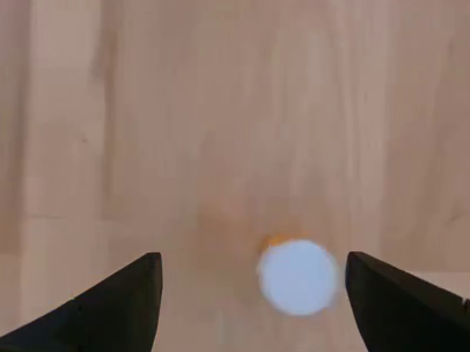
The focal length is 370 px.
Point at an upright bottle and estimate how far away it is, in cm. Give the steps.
Pixel: (296, 276)
Edge pixels: (257, 275), (337, 275)
Size in the image = 337 - 257 = 80 px
Actual size ~ 2.7 cm
Depth = focal length * actual size / size in the image = 370 * 2.7 / 80 = 12.5 cm
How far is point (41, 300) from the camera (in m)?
0.198
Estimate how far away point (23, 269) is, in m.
0.199
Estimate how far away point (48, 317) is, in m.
0.067
